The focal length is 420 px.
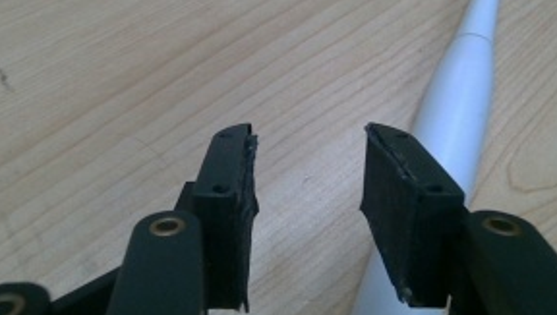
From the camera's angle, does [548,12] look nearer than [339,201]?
No

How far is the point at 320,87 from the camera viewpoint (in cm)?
18.0

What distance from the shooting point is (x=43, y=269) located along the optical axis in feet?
0.508

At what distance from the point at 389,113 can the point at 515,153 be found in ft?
0.165

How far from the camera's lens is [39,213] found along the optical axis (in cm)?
16.3

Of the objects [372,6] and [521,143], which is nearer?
[521,143]

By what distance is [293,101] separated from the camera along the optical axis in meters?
0.178

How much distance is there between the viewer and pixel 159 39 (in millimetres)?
193

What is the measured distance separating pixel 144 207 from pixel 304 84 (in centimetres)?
8.4

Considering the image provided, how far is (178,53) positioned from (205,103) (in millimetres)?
31

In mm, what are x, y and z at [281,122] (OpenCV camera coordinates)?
(1, -15, 174)

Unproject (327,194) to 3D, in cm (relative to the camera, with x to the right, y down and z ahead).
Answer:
(1.9, 1.4, 16.2)

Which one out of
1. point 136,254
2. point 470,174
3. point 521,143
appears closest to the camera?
point 136,254

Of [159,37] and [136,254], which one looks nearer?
[136,254]

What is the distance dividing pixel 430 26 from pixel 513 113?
5.3 centimetres

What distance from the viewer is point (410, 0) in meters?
0.197

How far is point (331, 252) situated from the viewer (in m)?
0.154

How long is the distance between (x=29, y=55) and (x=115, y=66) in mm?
44

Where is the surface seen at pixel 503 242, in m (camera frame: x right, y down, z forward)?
(0.035, 0.013, 0.067)

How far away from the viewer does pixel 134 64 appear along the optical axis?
0.188 meters

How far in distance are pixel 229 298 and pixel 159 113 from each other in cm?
11.6

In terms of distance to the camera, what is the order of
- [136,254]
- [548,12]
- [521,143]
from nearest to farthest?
[136,254]
[521,143]
[548,12]

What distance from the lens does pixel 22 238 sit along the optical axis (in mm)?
159
